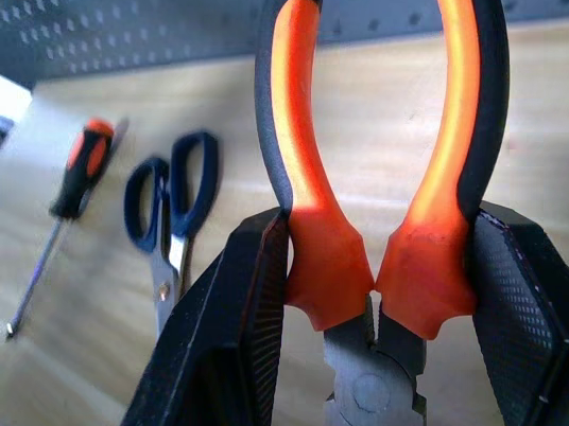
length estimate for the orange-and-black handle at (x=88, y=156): 8.8 cm
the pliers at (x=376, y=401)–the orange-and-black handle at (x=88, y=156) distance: 34.1 cm
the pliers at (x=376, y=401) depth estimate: 8.8 cm
